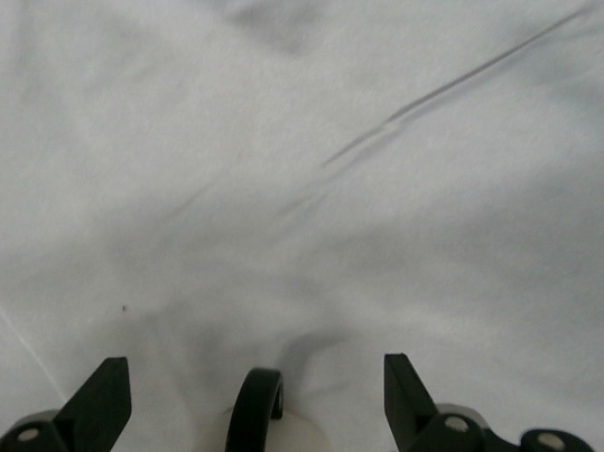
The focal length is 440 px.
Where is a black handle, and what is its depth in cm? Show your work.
Location: (254, 414)
Opposite edges: (232, 414), (268, 426)
Apparent size = √((268 − 232)² + (426 − 414)²) = 38 px
Actual size ≈ 1.5 cm
Depth = focal length × actual size / apparent size = 440 × 1.5 / 38 = 17.4 cm
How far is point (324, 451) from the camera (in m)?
0.238
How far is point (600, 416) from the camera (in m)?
0.220
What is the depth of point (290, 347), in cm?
24.0
